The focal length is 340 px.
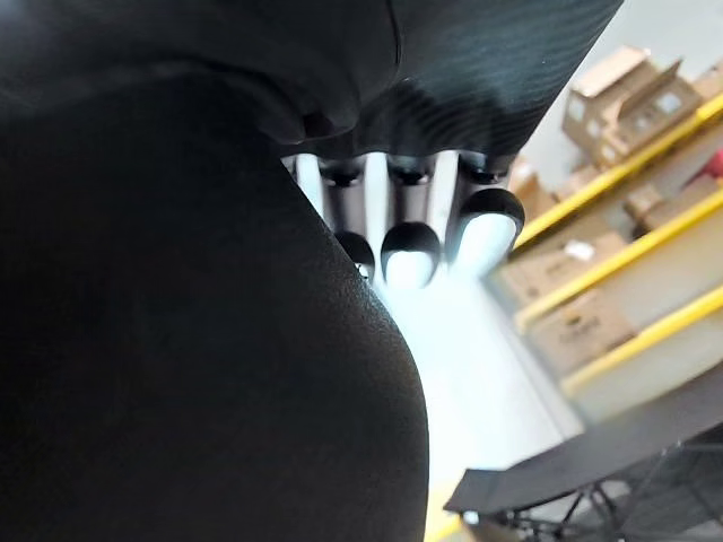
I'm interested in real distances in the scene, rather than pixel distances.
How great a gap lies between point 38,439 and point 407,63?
7.2cm

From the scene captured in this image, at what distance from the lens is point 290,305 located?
50mm

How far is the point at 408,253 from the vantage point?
0.339 ft

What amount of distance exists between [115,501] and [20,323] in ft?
0.075

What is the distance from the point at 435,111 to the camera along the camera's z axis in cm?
6.8

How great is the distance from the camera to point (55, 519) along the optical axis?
30 millimetres

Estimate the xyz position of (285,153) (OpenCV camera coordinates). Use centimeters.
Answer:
(-1.6, -3.0, 7.8)

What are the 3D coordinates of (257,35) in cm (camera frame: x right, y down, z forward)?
(-1.4, -3.8, 5.1)

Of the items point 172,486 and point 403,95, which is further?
point 403,95

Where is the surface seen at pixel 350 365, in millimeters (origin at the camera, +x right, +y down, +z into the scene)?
(0, 12, 53)

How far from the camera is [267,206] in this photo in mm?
53

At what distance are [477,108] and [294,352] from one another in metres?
0.059

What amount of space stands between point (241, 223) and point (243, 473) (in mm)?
33

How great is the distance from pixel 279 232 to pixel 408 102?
38 mm

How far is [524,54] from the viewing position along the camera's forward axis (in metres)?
0.058

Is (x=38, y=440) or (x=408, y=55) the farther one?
(x=408, y=55)

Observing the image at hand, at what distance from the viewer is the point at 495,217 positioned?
0.091m

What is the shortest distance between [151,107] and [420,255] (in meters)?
0.076

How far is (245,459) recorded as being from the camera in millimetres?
40

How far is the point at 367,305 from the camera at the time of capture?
0.200 feet

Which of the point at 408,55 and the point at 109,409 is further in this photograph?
the point at 408,55
